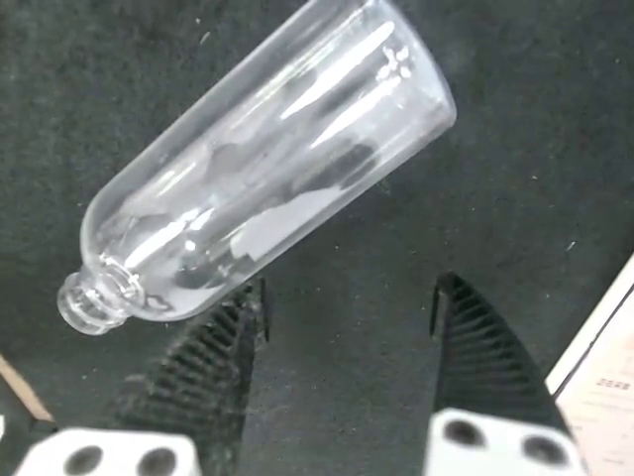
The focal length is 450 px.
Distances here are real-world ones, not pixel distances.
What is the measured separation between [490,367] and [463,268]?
0.06 meters

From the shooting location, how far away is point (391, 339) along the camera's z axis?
16.4 cm

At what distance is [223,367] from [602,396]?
0.495 feet

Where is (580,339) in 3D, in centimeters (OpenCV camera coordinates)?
(9.7, 3.9, 16.3)

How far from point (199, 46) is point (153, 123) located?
25mm

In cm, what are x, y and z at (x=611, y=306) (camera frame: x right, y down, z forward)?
(10.4, 2.6, 15.6)

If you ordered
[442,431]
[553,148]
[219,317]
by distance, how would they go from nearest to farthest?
[442,431]
[219,317]
[553,148]

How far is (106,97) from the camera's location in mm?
122

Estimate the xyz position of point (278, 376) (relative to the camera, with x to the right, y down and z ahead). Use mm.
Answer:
(-12, 54, 169)

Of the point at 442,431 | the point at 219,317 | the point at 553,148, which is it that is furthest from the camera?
the point at 553,148

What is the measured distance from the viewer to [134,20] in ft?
0.37

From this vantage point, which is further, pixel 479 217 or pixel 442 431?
pixel 479 217

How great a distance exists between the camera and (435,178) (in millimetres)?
136

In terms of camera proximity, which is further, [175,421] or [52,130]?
[52,130]

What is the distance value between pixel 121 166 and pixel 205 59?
40 millimetres

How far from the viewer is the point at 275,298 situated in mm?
154

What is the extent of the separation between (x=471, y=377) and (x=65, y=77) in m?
0.12

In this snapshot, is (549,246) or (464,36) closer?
(464,36)

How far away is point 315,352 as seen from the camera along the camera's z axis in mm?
165

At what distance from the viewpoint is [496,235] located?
0.15 metres

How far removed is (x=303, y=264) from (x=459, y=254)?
5.1 centimetres

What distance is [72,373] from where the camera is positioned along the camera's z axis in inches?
6.40

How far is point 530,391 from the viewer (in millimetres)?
86
